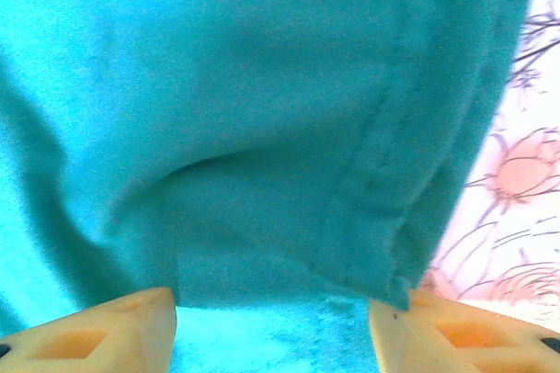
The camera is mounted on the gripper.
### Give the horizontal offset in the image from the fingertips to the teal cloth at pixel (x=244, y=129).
Left: 0.7 cm

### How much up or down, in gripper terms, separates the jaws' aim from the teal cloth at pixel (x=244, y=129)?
Up: 4.4 cm

